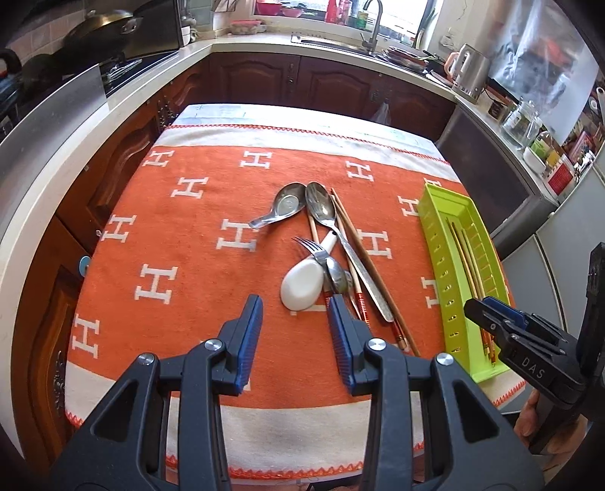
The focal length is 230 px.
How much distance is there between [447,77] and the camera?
0.89 metres

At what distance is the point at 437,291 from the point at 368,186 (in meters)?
0.20

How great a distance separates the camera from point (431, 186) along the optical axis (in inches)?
12.69

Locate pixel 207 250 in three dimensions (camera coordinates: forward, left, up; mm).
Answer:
(255, 103, -15)

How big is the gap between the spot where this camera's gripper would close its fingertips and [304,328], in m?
0.11

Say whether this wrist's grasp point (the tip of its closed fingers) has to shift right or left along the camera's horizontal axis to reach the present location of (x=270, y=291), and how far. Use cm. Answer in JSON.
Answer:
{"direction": "left", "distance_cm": 2.7}

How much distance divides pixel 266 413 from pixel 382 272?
20.8 centimetres

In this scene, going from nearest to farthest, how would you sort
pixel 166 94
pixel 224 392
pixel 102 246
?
pixel 224 392 < pixel 102 246 < pixel 166 94

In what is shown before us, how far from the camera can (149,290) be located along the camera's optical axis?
21.4 centimetres

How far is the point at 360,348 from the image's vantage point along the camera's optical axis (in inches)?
3.03

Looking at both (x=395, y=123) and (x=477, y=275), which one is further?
(x=395, y=123)

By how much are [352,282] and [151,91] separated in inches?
21.41

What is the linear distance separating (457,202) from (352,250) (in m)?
0.24

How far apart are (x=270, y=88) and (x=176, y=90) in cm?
41.9

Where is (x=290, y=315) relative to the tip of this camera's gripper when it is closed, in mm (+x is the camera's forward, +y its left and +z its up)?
(98, 5, -44)

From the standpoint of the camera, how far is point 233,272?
0.24 metres

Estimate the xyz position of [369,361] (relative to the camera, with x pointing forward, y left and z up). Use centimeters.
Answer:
(7.4, -2.7, -4.6)

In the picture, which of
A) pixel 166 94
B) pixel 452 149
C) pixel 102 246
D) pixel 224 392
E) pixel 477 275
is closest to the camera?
pixel 224 392

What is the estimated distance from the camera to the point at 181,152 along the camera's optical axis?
347 mm

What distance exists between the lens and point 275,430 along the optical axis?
15.8 cm

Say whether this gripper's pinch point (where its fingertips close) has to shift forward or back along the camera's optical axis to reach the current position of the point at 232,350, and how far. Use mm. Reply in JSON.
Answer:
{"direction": "back", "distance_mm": 54}

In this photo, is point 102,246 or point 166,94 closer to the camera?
point 102,246

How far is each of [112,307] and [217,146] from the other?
0.988 feet

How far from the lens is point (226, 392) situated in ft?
0.21

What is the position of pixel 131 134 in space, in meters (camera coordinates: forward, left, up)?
(0.362, 0.344, 0.215)

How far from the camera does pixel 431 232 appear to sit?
0.30 metres
